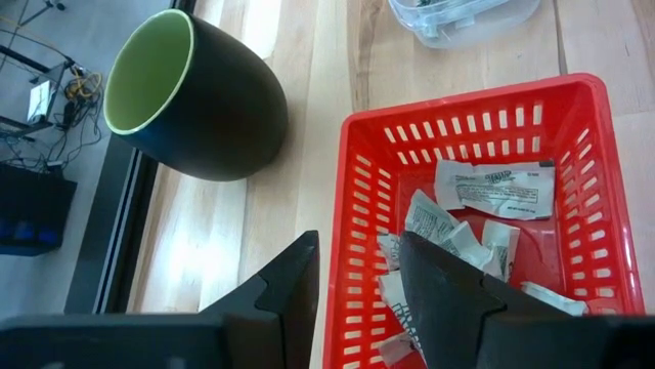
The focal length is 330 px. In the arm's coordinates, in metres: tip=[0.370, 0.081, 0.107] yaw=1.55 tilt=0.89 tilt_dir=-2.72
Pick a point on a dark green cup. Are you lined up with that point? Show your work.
Dark green cup: at (197, 103)
Spot straight below the gripper: (430, 284)
Gap right in the picture ≈ -0.096 m
Gap up in the picture ≈ 0.094 m
Picture right, in the arm's axes = (cos(yaw), sin(yaw)) = (cos(1.55), sin(1.55)) = (0.021, 1.000)
Picture up, in the arm's axes = (-sin(yaw), cos(yaw)) = (-1.000, 0.021)
Move = gap right × picture right + gap up × picture up = -0.096 × (0.021, 1.000) + 0.094 × (-1.000, 0.021) = (-0.096, -0.094) m
Target = tip + move = (0.370, 0.081) + (-0.096, -0.094) = (0.274, -0.013) m
Length of the move = √((-0.096)² + (-0.094)²) = 0.134 m
Lined up (within 0.02 m)? 0.134 ≥ 0.02, so no
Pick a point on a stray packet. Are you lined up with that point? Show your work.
Stray packet: at (431, 221)
Spot straight below the gripper: (430, 284)
Gap right in the picture ≈ 0.009 m
Gap up in the picture ≈ 0.029 m
Picture right, in the arm's axes = (cos(yaw), sin(yaw)) = (cos(1.55), sin(1.55)) = (0.021, 1.000)
Picture up, in the arm's axes = (-sin(yaw), cos(yaw)) = (-1.000, 0.021)
Move = gap right × picture right + gap up × picture up = 0.009 × (0.021, 1.000) + 0.029 × (-1.000, 0.021) = (-0.029, 0.010) m
Target = tip + move = (0.370, 0.081) + (-0.029, 0.010) = (0.341, 0.091) m
Length of the move = √((-0.029)² + 0.010²) = 0.031 m
Lined up (within 0.02 m)? 0.031 ≥ 0.02, so no
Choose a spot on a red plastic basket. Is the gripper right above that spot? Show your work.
Red plastic basket: at (542, 119)
Spot straight below the gripper: (430, 284)
Gap right in the picture ≈ 0.069 m
Gap up in the picture ≈ 0.062 m
Picture right, in the arm's axes = (cos(yaw), sin(yaw)) = (cos(1.55), sin(1.55)) = (0.021, 1.000)
Picture up, in the arm's axes = (-sin(yaw), cos(yaw)) = (-1.000, 0.021)
Move = gap right × picture right + gap up × picture up = 0.069 × (0.021, 1.000) + 0.062 × (-1.000, 0.021) = (-0.061, 0.070) m
Target = tip + move = (0.370, 0.081) + (-0.061, 0.070) = (0.309, 0.151) m
Length of the move = √((-0.061)² + 0.070²) = 0.093 m
Lined up (within 0.02 m)? 0.093 ≥ 0.02, so no
